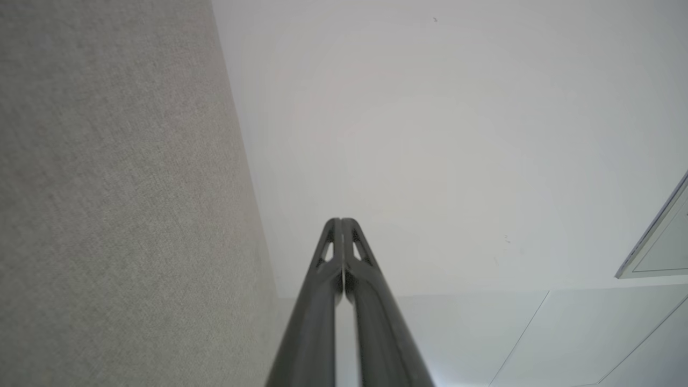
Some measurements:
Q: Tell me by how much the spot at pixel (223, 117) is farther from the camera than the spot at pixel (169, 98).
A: About 4.2in.
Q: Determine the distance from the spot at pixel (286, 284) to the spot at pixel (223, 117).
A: About 25.1in.
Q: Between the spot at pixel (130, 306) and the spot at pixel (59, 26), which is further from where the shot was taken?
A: The spot at pixel (130, 306).
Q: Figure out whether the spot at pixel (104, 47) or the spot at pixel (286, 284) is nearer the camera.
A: The spot at pixel (104, 47).
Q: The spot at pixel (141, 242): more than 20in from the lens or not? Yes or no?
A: No.
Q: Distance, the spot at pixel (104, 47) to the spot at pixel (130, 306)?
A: About 6.6in.
